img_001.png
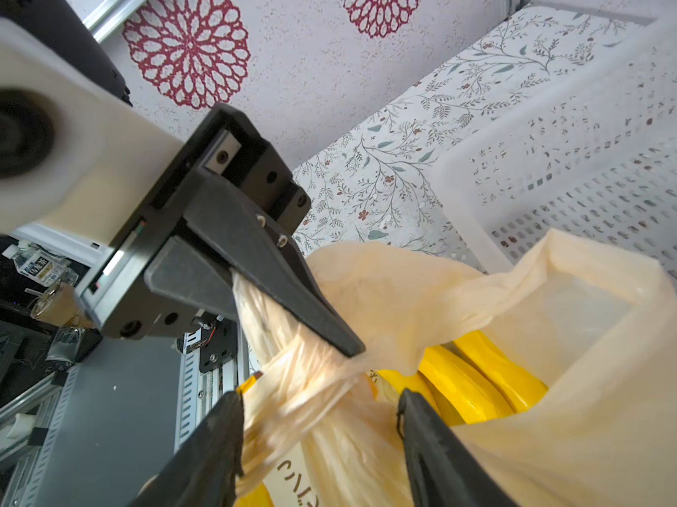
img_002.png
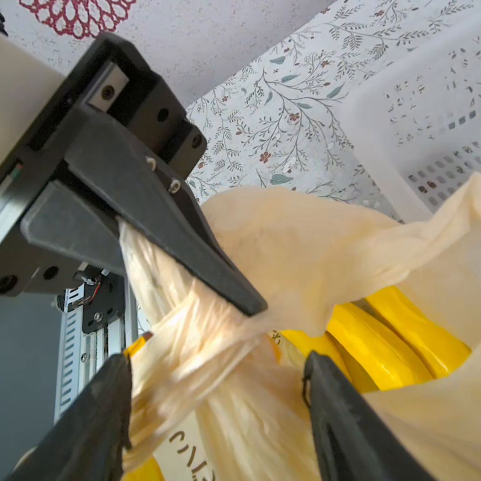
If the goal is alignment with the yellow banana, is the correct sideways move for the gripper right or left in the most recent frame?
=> Right
